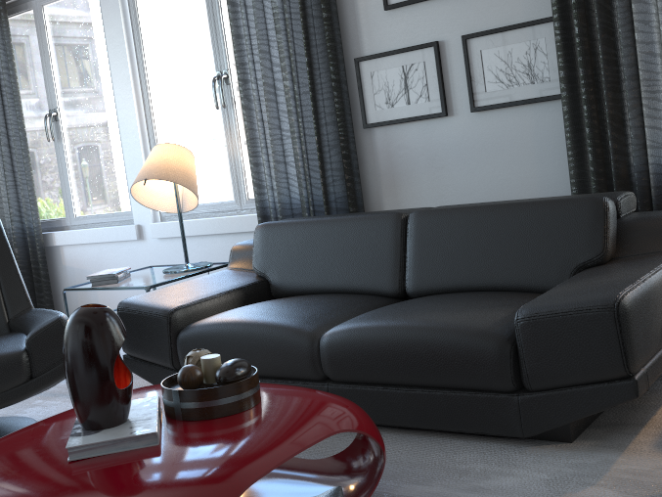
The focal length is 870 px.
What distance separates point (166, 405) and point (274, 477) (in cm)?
45

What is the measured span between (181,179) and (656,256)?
6.79 ft

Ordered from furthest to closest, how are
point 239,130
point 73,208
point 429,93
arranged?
point 73,208 → point 239,130 → point 429,93

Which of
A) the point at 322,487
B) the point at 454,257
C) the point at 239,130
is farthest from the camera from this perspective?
the point at 239,130

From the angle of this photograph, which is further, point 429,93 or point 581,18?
point 429,93

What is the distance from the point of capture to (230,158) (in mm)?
4546

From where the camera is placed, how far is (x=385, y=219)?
325 centimetres

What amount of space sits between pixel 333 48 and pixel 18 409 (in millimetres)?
2093

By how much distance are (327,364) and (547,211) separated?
886 mm

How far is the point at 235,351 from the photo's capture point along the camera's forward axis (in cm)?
292

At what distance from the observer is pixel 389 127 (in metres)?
3.94

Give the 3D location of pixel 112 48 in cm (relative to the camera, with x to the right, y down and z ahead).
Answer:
(-125, -114, 486)

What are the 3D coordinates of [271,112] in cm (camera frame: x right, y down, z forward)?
(-29, -66, 415)

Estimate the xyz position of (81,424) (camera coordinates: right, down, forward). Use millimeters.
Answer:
(-570, 401, 1972)

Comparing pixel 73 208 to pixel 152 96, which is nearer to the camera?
pixel 152 96

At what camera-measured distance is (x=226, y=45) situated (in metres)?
4.44

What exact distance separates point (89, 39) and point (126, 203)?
39.5 inches

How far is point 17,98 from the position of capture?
17.2 feet

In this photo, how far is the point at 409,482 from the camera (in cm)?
228

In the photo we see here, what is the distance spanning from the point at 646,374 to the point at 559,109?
1.52 meters

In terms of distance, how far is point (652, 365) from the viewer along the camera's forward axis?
2.32 m

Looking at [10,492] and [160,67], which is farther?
[160,67]

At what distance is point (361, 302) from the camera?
121 inches
